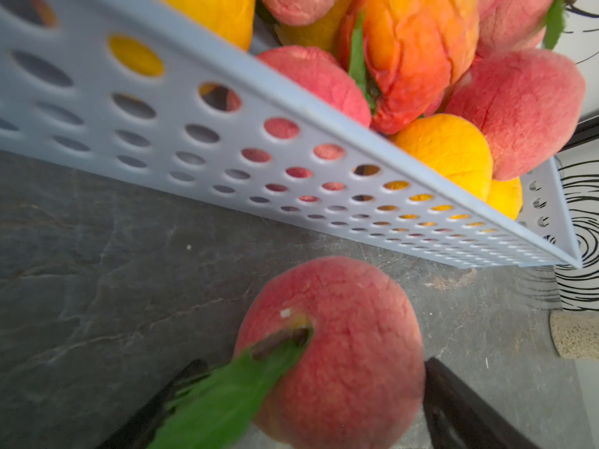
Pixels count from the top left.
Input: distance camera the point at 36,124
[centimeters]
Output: Maybe 6.7 cm.
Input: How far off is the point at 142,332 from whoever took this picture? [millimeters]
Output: 94 mm, roughly.
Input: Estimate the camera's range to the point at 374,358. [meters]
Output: Looks like 0.072 m.
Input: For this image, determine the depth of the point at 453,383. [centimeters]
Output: Estimated at 7.4 cm.
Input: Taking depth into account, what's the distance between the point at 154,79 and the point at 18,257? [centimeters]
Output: It comes to 7.7 cm.
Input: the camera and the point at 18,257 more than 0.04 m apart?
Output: Yes
